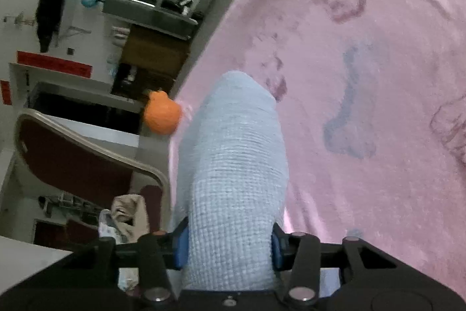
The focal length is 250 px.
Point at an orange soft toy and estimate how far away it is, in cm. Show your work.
Location: (162, 117)
Opposite edges: (156, 133), (168, 96)
Size in pixels = √((168 - 156)² + (133 - 96)²) = 39 px
Real size ≈ 10.0 cm
Distance = focal length × real size / size in pixels = 250 × 10.0 / 39 = 64.1 cm
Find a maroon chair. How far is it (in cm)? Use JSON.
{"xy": [70, 154], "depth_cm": 61.3}
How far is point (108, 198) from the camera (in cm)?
77.8
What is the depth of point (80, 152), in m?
0.61
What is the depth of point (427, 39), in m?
0.13
